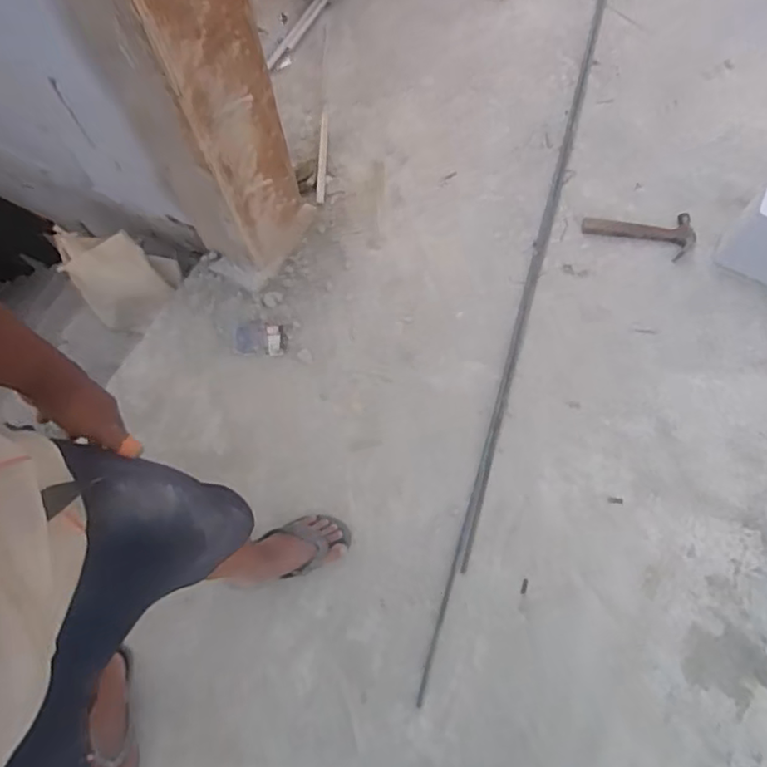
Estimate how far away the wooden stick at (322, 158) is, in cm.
167.8
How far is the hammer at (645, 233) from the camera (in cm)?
153.6
